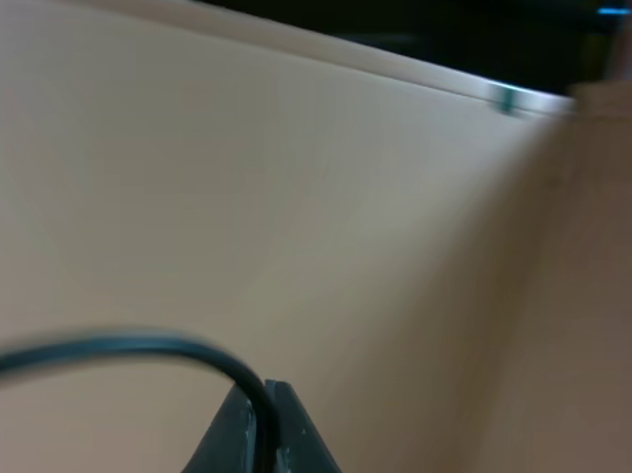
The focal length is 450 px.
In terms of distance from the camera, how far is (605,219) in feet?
2.37

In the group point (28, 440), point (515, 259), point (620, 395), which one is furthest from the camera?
point (515, 259)

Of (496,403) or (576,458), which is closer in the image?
(576,458)

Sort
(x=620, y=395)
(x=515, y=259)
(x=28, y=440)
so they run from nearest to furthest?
(x=28, y=440), (x=620, y=395), (x=515, y=259)

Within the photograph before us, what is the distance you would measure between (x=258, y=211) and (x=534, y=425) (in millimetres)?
585

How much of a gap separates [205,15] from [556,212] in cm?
63.3

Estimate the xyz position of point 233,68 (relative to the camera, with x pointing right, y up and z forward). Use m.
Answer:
(-0.110, 0.223, 0.580)

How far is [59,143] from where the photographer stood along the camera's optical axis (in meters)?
0.52

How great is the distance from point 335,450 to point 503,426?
31.5 centimetres

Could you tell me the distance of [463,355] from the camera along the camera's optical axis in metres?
0.78

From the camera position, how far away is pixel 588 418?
0.71 metres

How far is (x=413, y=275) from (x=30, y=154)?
568 mm

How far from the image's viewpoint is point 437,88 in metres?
0.68

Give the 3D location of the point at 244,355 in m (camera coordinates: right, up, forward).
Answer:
(-0.105, -0.174, 0.644)

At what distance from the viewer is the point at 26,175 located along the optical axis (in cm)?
51.4

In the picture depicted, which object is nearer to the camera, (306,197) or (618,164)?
(306,197)

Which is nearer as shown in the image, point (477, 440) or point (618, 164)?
point (618, 164)

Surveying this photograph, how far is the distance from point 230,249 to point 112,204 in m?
0.17

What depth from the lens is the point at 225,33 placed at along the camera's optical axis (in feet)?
1.87

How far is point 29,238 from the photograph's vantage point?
524 millimetres

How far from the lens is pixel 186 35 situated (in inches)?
21.88

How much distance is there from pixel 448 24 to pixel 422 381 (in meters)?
2.38

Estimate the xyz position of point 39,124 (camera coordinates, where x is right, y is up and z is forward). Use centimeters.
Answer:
(-34.1, 13.9, 51.3)
